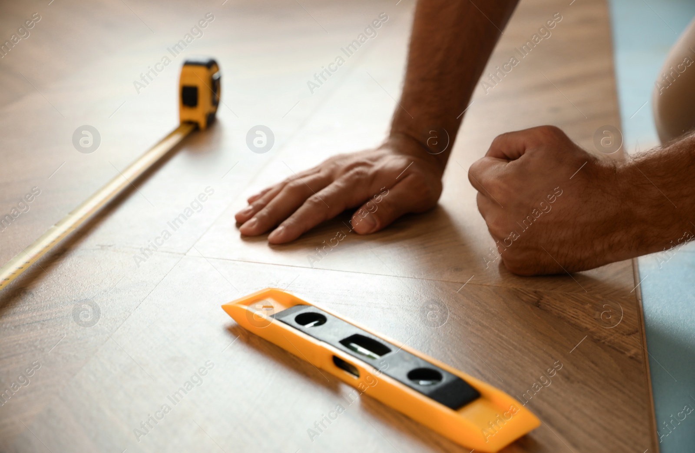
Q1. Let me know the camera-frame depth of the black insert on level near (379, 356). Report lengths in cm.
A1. 49.2 cm

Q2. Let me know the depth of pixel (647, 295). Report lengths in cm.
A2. 57.7 cm

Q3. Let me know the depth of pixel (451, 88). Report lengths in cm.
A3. 69.9 cm

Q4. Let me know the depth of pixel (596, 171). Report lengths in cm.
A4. 54.8 cm

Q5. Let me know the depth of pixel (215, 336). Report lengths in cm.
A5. 53.1 cm

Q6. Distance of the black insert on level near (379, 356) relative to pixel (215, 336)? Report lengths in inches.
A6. 4.5 in

